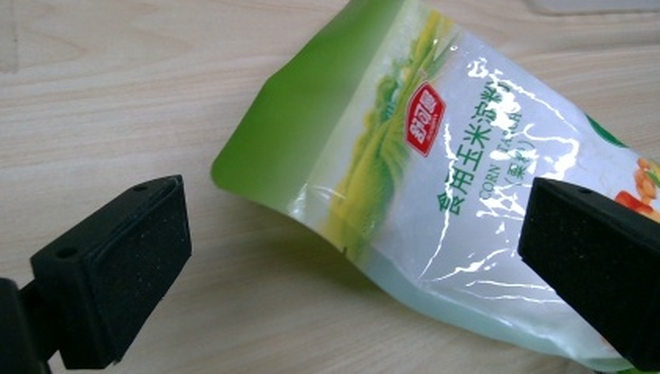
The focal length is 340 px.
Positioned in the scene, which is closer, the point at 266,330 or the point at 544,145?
the point at 266,330

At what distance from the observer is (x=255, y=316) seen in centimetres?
13.9

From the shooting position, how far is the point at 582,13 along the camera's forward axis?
26.8 centimetres

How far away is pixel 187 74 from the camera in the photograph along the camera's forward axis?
0.521 ft

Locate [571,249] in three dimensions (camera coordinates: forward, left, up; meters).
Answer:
(0.077, -0.055, -0.014)

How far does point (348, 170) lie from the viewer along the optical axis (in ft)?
0.413

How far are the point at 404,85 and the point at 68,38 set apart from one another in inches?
5.85

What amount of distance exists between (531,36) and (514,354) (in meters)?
0.211

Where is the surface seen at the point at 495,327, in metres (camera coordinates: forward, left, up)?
(0.150, -0.073, -0.062)

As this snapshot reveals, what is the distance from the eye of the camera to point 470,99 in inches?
6.61

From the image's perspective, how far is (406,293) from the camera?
0.138m

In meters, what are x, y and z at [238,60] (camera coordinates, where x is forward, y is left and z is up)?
(0.169, 0.046, 0.063)

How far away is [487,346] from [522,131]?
10.6cm

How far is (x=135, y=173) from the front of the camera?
14.1cm

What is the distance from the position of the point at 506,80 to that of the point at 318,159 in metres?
0.114

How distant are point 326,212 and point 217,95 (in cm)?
8.6

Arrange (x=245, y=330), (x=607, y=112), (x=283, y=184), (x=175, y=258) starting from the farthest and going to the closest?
(x=607, y=112)
(x=245, y=330)
(x=283, y=184)
(x=175, y=258)

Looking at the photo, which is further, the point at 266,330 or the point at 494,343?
the point at 494,343

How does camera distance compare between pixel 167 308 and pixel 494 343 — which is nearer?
pixel 167 308

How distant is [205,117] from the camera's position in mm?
156

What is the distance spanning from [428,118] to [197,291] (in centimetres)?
12.5

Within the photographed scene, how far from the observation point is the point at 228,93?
16.2cm

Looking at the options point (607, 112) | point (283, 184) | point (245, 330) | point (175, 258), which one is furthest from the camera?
point (607, 112)
